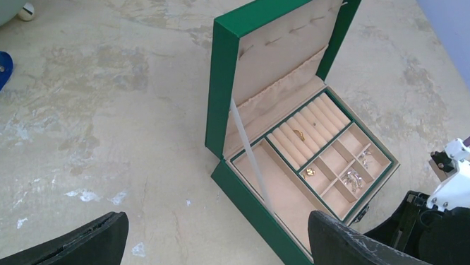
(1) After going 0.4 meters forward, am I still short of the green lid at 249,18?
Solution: no
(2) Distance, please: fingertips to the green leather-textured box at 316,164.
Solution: 31 centimeters
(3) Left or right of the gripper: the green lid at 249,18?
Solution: right
